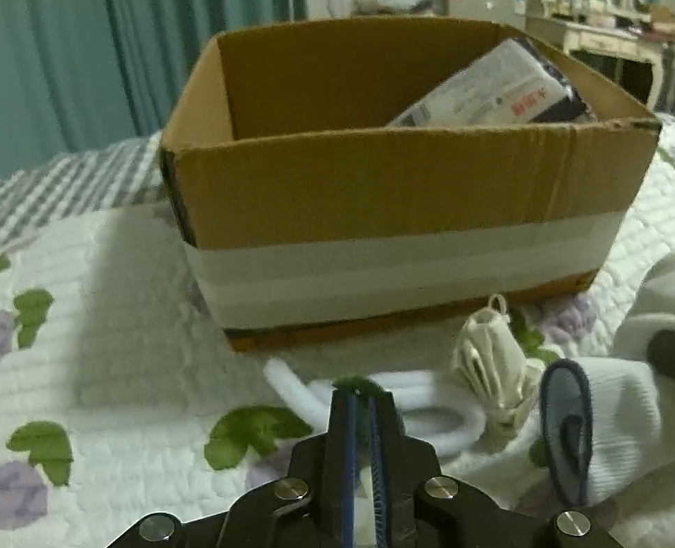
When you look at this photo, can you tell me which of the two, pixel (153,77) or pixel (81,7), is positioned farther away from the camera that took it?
Pixel (153,77).
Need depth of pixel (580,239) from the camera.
18.3 centimetres.
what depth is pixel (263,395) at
19.3 centimetres.
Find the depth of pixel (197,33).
172.7 centimetres.
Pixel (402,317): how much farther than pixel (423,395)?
3.8 centimetres.
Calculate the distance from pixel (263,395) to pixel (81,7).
180.0 centimetres.
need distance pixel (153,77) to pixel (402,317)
207.9 centimetres.
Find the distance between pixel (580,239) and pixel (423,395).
10.8 centimetres.
